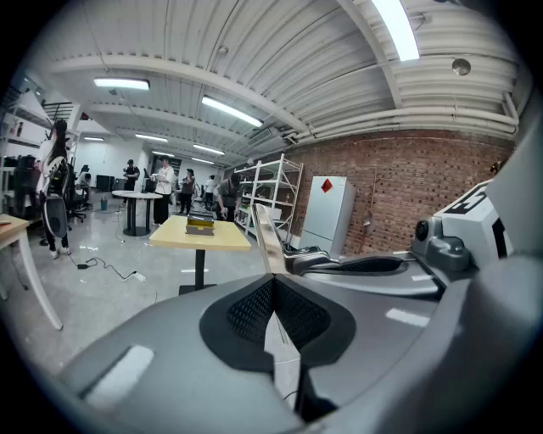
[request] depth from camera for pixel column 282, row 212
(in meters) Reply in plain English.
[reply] Measured from the camera, pixel column 282, row 212 is 6.68 m away.
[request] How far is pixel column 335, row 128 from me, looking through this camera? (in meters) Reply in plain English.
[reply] The image puts pixel column 335, row 128 at a depth of 4.16 m.
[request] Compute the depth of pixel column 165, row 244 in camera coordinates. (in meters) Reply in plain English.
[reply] The distance from the camera to pixel column 165, row 244 is 1.17 m.
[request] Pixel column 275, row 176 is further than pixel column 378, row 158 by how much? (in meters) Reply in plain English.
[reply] The camera's distance to pixel column 275, row 176 is greater than its distance to pixel column 378, row 158 by 4.08 m.
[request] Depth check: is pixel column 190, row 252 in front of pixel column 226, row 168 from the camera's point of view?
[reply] yep
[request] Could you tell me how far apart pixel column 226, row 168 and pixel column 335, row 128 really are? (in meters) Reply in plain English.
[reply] The real-world distance between pixel column 226, row 168 and pixel column 335, row 128 is approximately 11.11 m.
